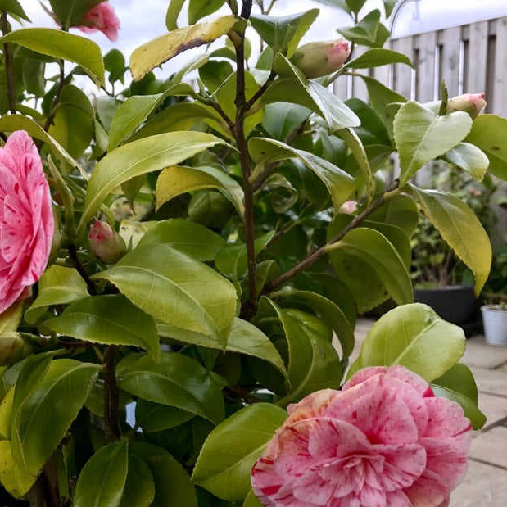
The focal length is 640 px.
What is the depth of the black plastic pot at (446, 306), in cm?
368.0
